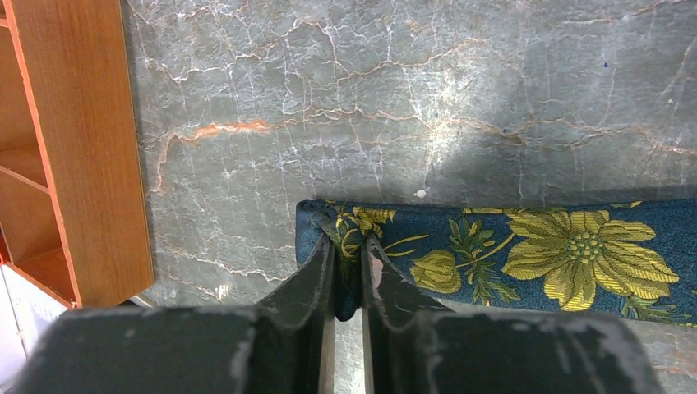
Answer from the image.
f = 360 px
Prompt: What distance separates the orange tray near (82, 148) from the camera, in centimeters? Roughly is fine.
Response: About 20 centimeters

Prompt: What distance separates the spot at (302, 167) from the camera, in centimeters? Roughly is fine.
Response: About 17 centimeters

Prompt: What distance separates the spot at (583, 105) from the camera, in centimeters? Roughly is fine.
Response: About 11 centimeters

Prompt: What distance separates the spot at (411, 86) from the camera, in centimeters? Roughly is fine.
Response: About 13 centimeters

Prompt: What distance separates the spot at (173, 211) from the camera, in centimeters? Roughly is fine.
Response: About 23 centimeters

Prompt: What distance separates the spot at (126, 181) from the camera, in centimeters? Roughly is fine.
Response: About 22 centimeters

